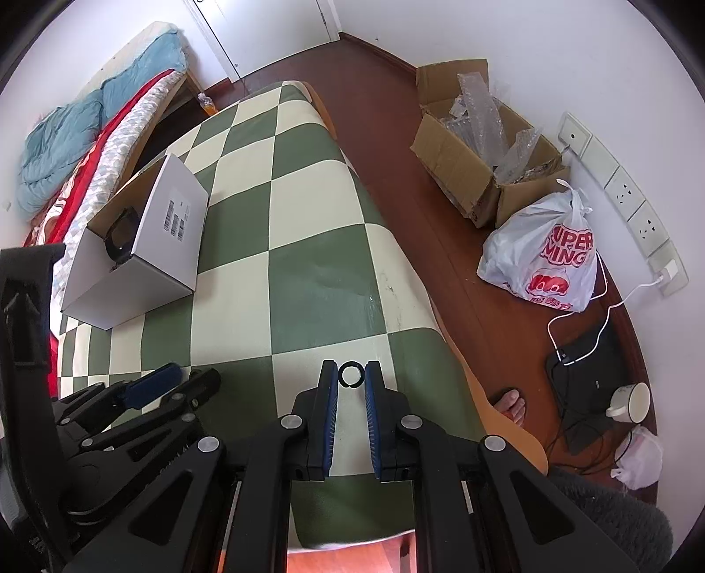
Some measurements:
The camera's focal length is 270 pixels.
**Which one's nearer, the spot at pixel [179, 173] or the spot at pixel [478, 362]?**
the spot at pixel [179, 173]

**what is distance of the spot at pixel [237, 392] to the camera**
approximately 16.0 centimeters

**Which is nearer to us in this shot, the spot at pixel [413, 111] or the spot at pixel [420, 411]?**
the spot at pixel [420, 411]

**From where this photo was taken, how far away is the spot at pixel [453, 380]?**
approximately 14.1 centimeters

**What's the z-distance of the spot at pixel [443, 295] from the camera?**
approximately 58.1 centimeters

